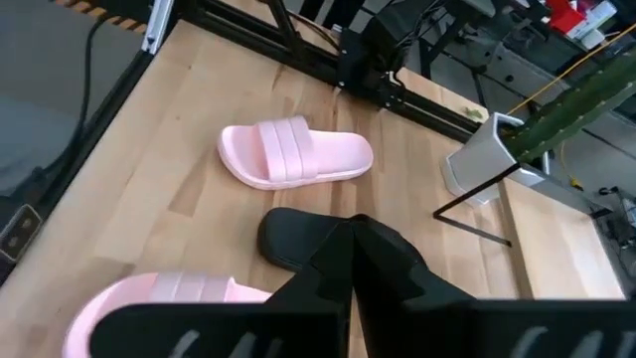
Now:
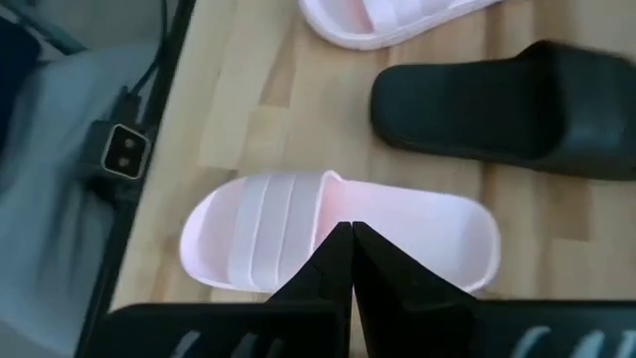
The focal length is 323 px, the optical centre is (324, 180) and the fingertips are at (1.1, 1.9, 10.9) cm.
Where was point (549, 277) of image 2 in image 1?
out of view
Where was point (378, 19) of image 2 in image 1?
[273, 173]
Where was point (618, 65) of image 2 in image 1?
[396, 235]
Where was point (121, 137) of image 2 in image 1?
[24, 217]
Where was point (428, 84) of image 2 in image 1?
[301, 224]
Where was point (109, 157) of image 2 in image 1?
[7, 237]
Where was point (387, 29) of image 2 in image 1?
[277, 181]
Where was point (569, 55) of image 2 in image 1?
[375, 226]
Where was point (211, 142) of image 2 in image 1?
[112, 235]
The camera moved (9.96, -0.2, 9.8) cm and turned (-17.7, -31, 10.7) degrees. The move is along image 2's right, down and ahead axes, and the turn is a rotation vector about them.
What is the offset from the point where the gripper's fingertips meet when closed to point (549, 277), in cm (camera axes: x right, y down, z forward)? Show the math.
In image 1: out of view, so can't triangulate
Depth by eye ≈ 25.3 cm
Right of the camera ≈ 17.8 cm
Down from the camera ≈ 7.8 cm
Offset = (right, down, depth) − fingertips = (17.8, 7.8, 25.3) − (1.1, 1.9, 10.9) = (16.7, 5.9, 14.4) cm
Would closing now pinch that exact spot? no
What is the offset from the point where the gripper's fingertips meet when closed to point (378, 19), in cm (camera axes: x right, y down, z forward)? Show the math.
In image 1: (273, 173)
Lens distortion: small
Corrected for the turn = (273, 173) rotated by (17.7, 31, -10.7) degrees = (446, 56)
Shift in x = 446 − 378 = 68 px
Pixels from centre = 446 − 324 = 122 px
Depth = (focal length × move right − pixels from centre × move ahead) / shift = (323 × 9.96 − 122 × 9.8) / 68 = (3217.08 − 1195.6) / 68 = 2021.48 / 68 = 29.7 cm
Right of the camera = (x − centre x) × depth / focal length = (378 − 324) × 29.7 / 323 = 5.0 cm
Down from the camera = (y − centre y) × depth / focal length = (19 − 180) × 29.7 / 323 = -14.8 cm
Offset = (right, down, depth) − fingertips = (5.0, -14.8, 29.7) − (1.1, 1.9, 10.9) = (3.9, -16.7, 18.8) cm
Would closing now pinch that exact spot? no
